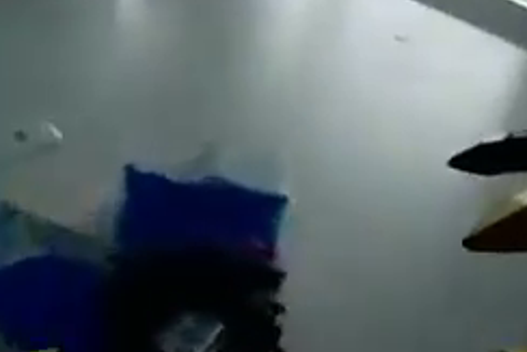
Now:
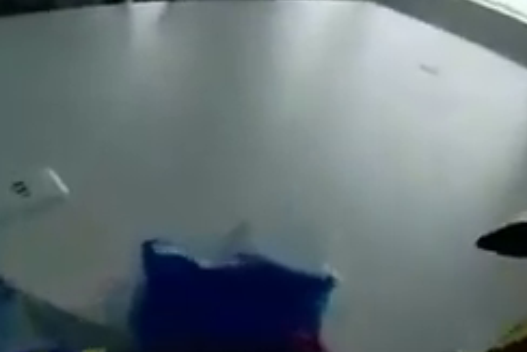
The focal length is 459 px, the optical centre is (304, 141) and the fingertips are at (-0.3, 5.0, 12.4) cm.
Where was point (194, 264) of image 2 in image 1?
[165, 180]
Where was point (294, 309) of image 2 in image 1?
[252, 223]
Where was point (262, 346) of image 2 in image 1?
[223, 250]
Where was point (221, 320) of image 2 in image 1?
[189, 228]
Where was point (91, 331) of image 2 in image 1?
[82, 240]
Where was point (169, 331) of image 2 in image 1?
[146, 236]
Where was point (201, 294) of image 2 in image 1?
[173, 206]
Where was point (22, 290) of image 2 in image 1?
[24, 211]
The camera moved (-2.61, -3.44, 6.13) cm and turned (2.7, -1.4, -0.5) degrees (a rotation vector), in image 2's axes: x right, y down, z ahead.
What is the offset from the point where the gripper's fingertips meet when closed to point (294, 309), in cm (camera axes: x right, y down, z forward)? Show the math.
In image 1: (252, 223)
Lens distortion: too large to triangulate
Depth by eye ~ 29.5 cm
Right of the camera ~ -0.7 cm
Down from the camera ~ 11.3 cm
Offset = (right, down, depth) - fingertips = (-0.7, 11.3, 29.5) - (-0.3, 5.0, 12.4) = (-0.4, 6.3, 17.1) cm
Would closing now pinch that exact spot? no
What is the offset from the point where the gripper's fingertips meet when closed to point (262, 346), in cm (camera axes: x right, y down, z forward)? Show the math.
In image 1: (223, 250)
Lens distortion: too large to triangulate
Depth by eye ~ 27.8 cm
Right of the camera ~ -2.8 cm
Down from the camera ~ 13.4 cm
Offset = (right, down, depth) - fingertips = (-2.8, 13.4, 27.8) - (-0.3, 5.0, 12.4) = (-2.5, 8.4, 15.4) cm
Would closing now pinch that exact spot? no
